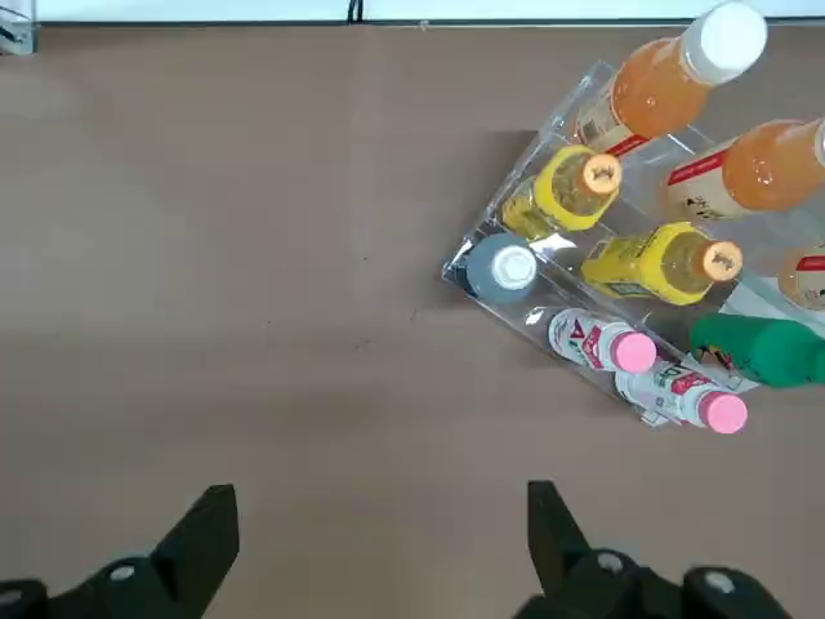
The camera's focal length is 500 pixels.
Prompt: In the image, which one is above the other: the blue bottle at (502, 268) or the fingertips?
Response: the blue bottle at (502, 268)

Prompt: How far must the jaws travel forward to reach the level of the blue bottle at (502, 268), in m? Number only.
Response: 0.299

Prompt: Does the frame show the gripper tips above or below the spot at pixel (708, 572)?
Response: above

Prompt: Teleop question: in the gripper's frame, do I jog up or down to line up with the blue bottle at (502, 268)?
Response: up

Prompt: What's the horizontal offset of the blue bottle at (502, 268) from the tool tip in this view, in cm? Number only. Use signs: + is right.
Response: 8.6

